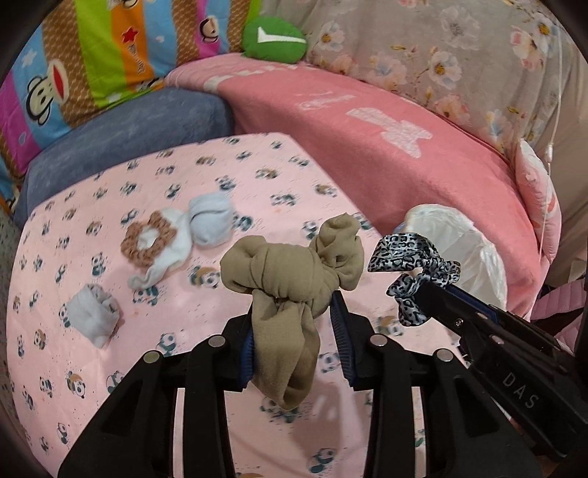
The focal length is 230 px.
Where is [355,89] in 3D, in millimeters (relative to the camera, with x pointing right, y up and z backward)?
(216, 589, -716)

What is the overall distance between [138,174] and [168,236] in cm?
19.6

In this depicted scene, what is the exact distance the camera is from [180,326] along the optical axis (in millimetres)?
196

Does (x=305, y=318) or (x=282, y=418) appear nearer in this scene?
(x=305, y=318)

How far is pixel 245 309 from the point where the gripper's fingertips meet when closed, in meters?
0.113

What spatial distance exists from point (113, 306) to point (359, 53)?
4.090 feet

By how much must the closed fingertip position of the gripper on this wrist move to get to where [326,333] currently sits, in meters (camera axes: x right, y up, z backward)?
(0.029, -0.061, -0.090)

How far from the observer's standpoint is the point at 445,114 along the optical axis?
29.56 inches

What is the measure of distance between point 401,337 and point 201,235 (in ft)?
0.820

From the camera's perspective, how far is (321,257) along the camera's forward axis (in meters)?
0.117

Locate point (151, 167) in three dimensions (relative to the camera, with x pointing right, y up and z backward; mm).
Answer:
(-268, 132, -331)

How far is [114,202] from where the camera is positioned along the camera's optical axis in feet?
0.891

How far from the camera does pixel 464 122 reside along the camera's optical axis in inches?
27.77

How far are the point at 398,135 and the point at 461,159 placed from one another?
232 millimetres

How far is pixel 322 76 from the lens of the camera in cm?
77.1

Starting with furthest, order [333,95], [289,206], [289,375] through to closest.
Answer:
[333,95] → [289,206] → [289,375]

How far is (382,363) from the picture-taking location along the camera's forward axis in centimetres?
6.6

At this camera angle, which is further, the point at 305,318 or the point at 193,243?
the point at 193,243

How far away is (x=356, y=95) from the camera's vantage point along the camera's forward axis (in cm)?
64.7

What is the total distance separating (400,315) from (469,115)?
105.4cm

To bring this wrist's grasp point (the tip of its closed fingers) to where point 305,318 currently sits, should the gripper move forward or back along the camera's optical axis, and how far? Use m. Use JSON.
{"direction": "back", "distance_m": 0.031}

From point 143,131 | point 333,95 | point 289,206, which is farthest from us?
point 333,95

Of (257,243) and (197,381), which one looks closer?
(197,381)

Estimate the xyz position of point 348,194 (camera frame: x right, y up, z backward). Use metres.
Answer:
(0.118, 0.112, -0.532)

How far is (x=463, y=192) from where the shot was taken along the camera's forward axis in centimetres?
39.7

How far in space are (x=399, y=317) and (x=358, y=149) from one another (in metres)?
0.416

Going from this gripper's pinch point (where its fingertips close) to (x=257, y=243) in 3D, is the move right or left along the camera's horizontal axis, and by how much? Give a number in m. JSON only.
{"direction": "left", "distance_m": 0.021}
